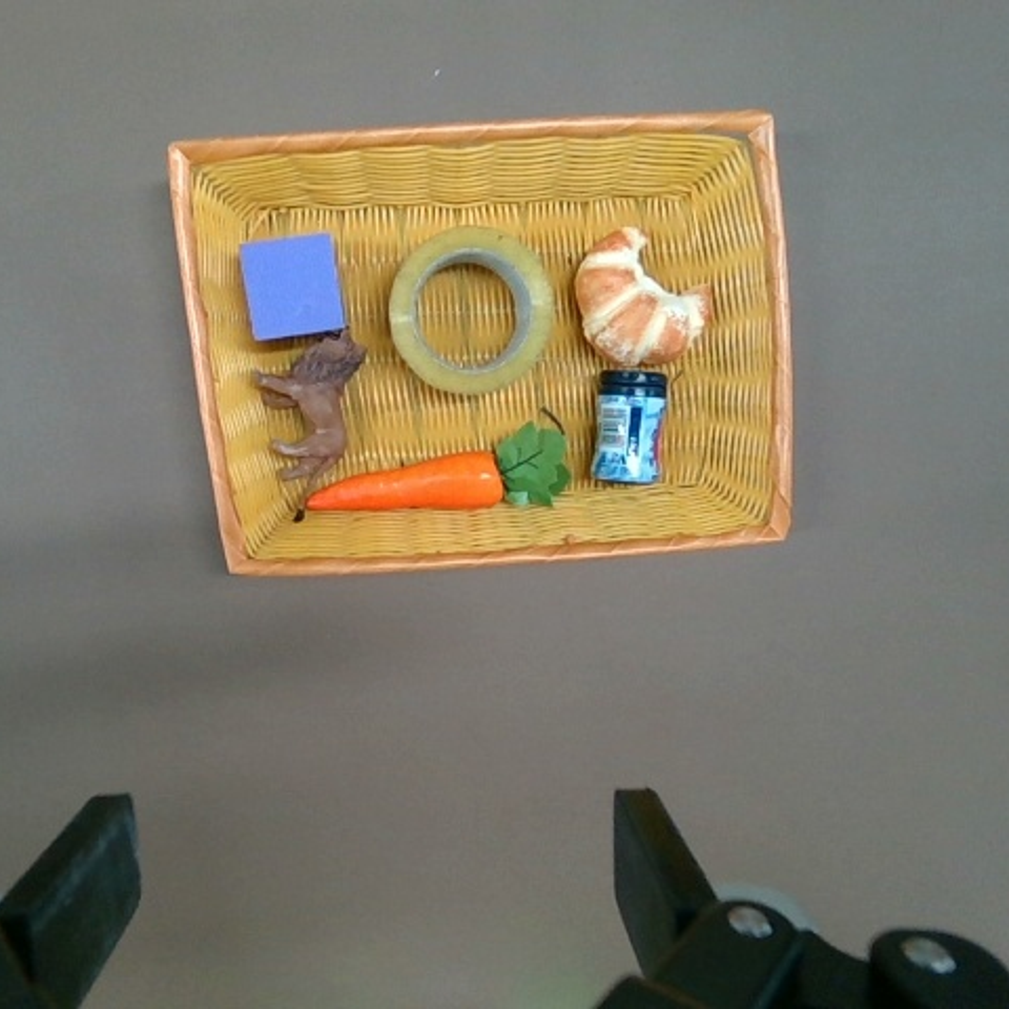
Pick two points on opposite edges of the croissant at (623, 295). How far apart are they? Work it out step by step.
Real size ≈ 9.4 cm
Edges: (583, 262), (687, 347)
Size in the image = √((687 - 583)² + (347 - 262)²) = 134 px
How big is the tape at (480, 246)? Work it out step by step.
Real size ≈ 11.0 cm
Edges: (471, 228), (471, 394)
Size in the image = 394 - 228 = 166 px
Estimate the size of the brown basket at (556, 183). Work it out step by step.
Real size ≈ 39.5 cm
Edges: (197, 361), (786, 324)
Size in the image = √((786 - 197)² + (361 - 324)²) = 590 px
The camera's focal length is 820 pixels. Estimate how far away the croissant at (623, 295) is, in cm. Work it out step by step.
Depth = focal length × real size / size in the image = 820 × 9.4 / 134 = 57.5 cm
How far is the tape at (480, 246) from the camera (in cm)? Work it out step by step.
Depth = focal length × real size / size in the image = 820 × 11.0 / 166 = 54.3 cm
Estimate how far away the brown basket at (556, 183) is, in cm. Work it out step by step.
Depth = focal length × real size / size in the image = 820 × 39.5 / 590 = 54.9 cm
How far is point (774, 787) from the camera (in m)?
0.660
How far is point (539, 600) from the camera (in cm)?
62.8
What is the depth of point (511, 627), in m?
0.630
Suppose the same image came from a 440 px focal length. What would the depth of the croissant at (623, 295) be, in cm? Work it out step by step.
Depth = focal length × real size / size in the image = 440 × 9.4 / 134 = 30.9 cm
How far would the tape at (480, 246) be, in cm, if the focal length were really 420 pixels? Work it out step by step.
Depth = focal length × real size / size in the image = 420 × 11.0 / 166 = 27.8 cm
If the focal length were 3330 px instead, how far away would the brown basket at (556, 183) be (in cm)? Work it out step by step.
Depth = focal length × real size / size in the image = 3330 × 39.5 / 590 = 222.9 cm
